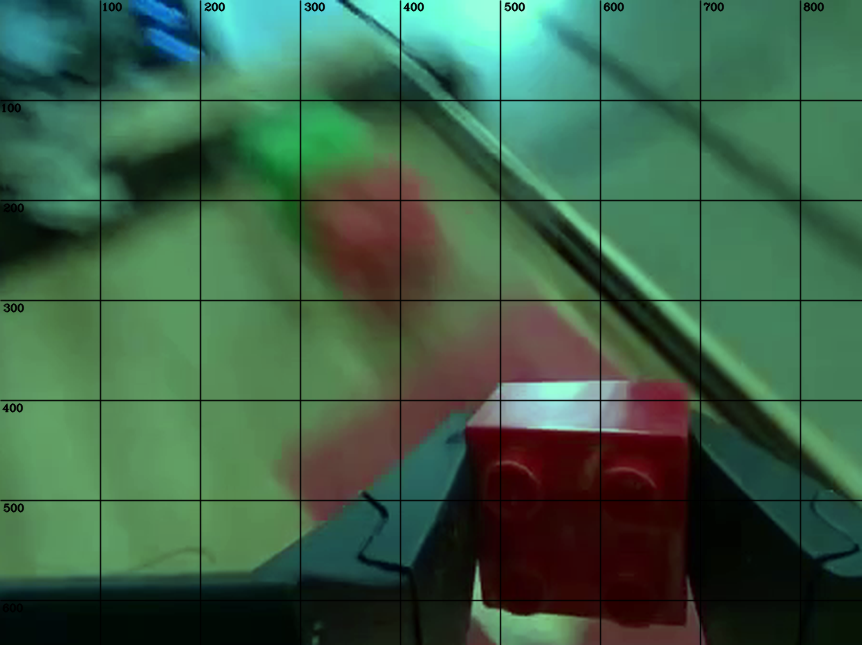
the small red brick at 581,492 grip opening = 29mm
